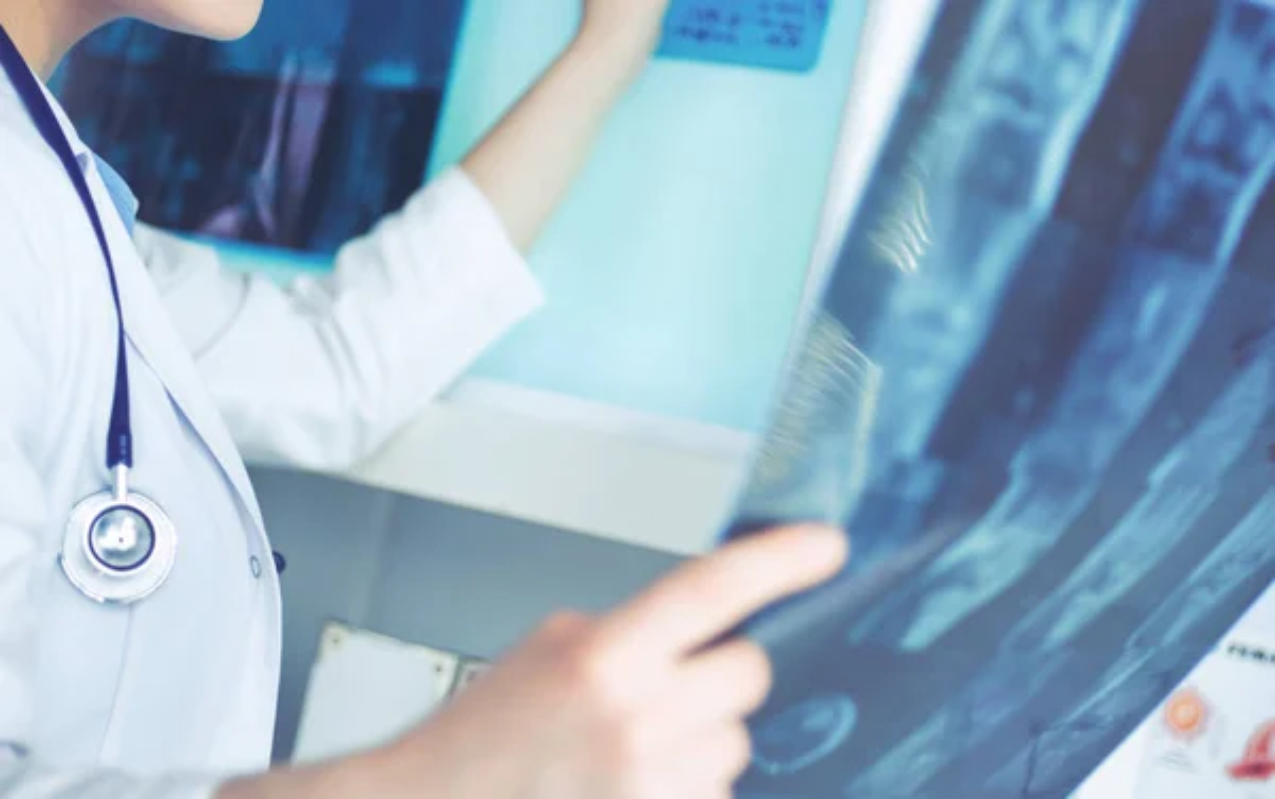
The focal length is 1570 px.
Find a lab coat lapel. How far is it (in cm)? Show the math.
Pixel: (179, 372)
Edge pixels: (117, 222), (264, 528)
Size in the image = √((264 − 117)² + (528 − 222)²) = 339 px
Actual size ≈ 16.2 cm
Depth = focal length × actual size / size in the image = 1570 × 16.2 / 339 = 75.0 cm
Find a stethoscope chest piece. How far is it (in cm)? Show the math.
Pixel: (117, 545)
Edge pixels: (109, 602), (126, 470)
Size in the image = √((126 − 109)² + (602 − 470)²) = 133 px
Actual size ≈ 5.7 cm
Depth = focal length × actual size / size in the image = 1570 × 5.7 / 133 = 67.3 cm
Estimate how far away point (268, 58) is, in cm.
93.6
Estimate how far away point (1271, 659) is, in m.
0.717
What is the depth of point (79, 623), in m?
0.676
